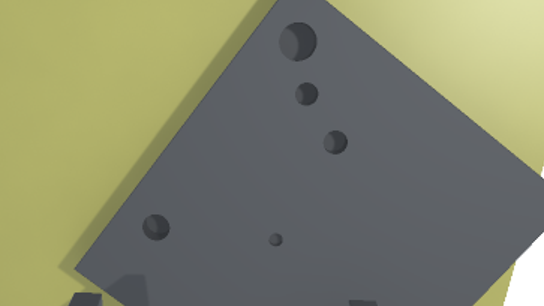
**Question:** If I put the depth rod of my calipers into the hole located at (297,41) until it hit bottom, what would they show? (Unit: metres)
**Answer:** 0.012 m

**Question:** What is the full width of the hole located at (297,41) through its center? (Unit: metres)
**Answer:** 0.015 m

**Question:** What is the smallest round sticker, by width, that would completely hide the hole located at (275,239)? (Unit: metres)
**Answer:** 0.006 m

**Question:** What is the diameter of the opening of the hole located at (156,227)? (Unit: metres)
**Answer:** 0.012 m

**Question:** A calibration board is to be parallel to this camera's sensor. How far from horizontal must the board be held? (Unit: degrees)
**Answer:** 10°

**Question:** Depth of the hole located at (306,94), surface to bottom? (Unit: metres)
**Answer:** 0.010 m

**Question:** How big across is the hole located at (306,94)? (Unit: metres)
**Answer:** 0.009 m

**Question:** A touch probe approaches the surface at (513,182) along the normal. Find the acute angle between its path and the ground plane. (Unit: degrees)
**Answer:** 90°

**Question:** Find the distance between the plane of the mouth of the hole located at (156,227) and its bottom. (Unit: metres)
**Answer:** 0.011 m

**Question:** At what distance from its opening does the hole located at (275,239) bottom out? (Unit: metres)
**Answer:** 0.004 m

